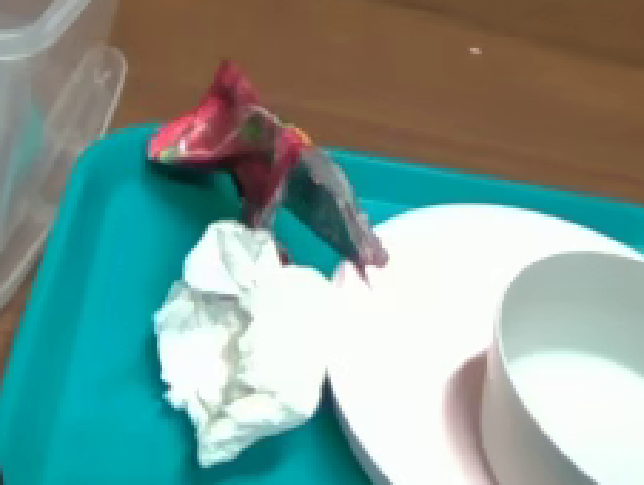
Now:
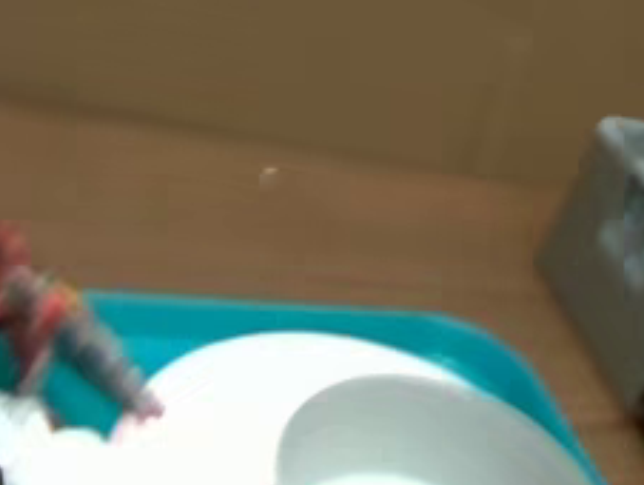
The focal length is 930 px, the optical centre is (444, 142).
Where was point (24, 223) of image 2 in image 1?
[248, 73]
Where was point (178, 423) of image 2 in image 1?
[395, 276]
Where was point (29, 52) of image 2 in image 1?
out of view
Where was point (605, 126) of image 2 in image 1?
out of view
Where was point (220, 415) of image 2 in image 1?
[431, 276]
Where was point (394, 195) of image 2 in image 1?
[600, 86]
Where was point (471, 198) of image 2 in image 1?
out of view
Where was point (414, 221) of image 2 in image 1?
[620, 113]
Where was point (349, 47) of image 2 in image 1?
out of view
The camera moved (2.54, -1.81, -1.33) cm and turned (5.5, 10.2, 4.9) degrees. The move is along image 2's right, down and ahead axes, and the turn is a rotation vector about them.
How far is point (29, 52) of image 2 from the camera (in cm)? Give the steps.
In image 1: out of view, so can't triangulate
Estimated depth ≈ 57.2 cm
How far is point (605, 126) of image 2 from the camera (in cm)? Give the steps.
In image 1: out of view, so can't triangulate
Estimated depth ≈ 58.5 cm
